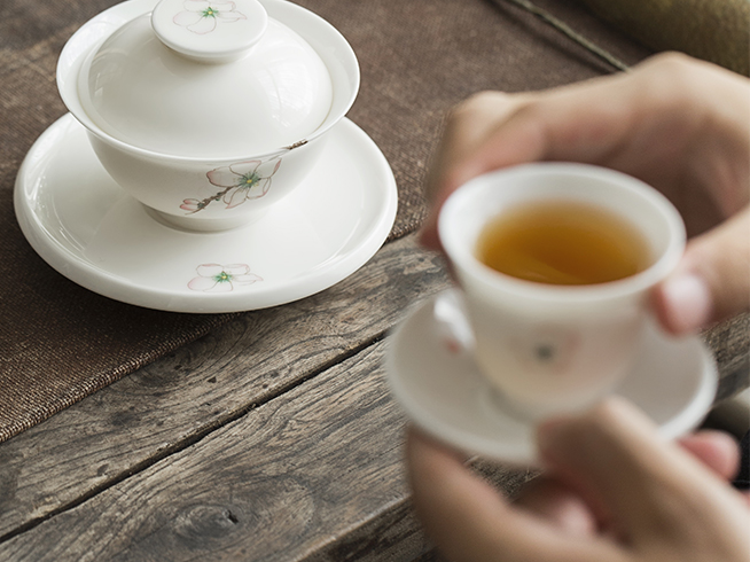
object length the white porcelain saucer @ x=203, y=259:
12.1cm
the white teacup grasp width:
6.2cm
less depth (the white porcelain saucer @ x=203, y=259 vs the white teacup):
the white teacup
